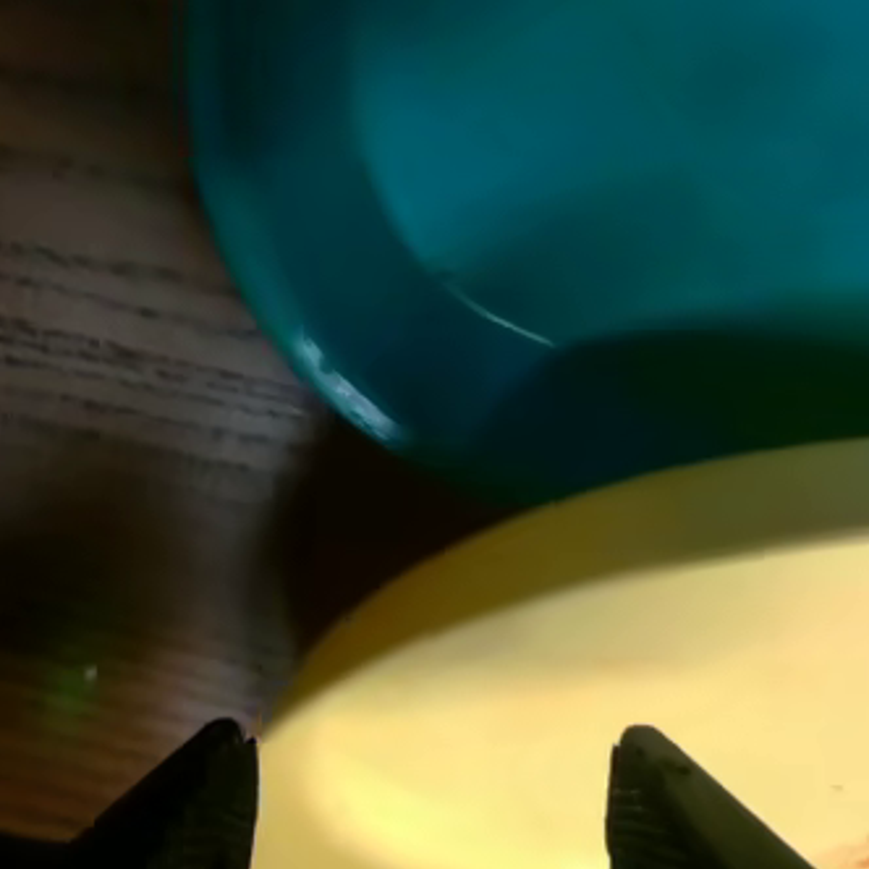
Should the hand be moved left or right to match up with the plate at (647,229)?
Right
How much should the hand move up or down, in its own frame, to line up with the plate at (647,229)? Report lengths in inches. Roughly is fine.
Up 2 inches
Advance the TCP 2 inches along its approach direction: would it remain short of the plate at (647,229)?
No
